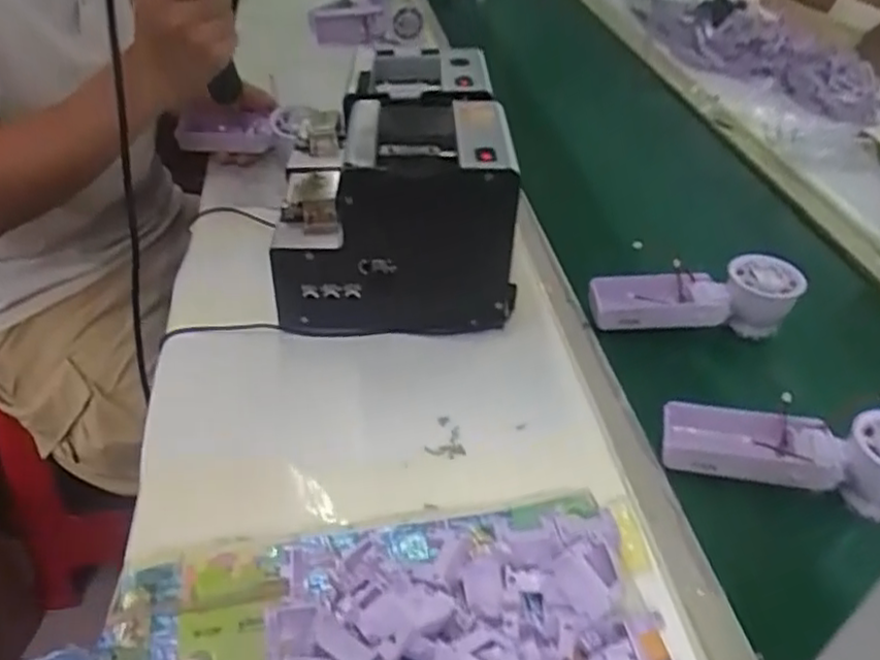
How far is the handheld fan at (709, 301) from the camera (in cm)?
60.8
